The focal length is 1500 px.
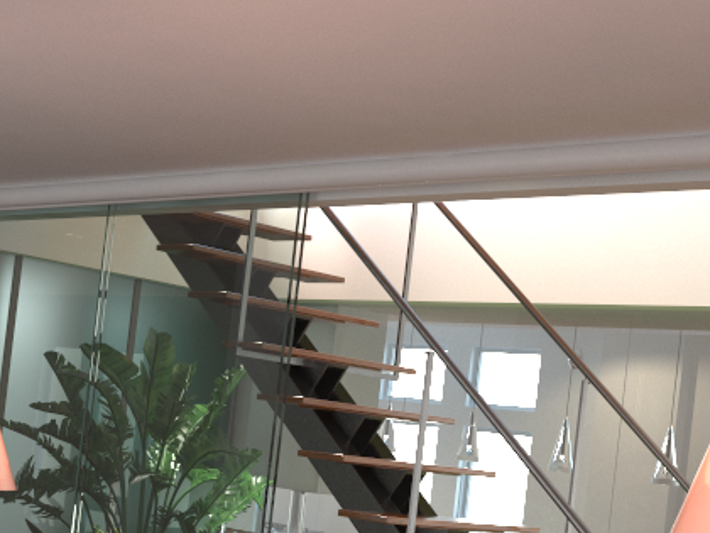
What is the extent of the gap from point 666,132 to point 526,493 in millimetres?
3466

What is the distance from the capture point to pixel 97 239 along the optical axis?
17.0ft

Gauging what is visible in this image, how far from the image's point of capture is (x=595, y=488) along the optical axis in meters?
6.58

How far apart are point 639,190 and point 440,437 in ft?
11.2

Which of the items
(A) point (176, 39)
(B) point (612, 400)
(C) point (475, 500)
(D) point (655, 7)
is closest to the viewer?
(D) point (655, 7)

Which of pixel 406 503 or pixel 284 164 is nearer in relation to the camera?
pixel 284 164

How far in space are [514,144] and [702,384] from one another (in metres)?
2.77

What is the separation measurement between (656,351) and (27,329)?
8.86 feet

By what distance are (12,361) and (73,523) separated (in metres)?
0.72

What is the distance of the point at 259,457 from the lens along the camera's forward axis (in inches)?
176

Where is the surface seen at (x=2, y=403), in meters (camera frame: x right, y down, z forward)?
(-1.30, 0.50, 5.41)

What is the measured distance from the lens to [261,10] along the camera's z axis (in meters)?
2.90

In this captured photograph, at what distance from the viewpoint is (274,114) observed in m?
3.79

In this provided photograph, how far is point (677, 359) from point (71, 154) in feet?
9.64

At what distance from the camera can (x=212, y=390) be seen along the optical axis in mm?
4666

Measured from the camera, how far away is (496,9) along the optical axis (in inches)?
109

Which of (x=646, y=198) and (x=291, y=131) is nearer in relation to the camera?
(x=291, y=131)

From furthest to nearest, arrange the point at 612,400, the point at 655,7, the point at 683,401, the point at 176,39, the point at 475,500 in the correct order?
the point at 475,500 → the point at 683,401 → the point at 612,400 → the point at 176,39 → the point at 655,7

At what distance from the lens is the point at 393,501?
486cm

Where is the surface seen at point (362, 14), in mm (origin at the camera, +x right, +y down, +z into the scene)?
(10, -467, 2866)

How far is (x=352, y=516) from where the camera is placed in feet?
14.9

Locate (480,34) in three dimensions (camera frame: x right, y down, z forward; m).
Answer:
(0.23, -0.43, 2.93)

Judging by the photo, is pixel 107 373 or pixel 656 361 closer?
pixel 107 373
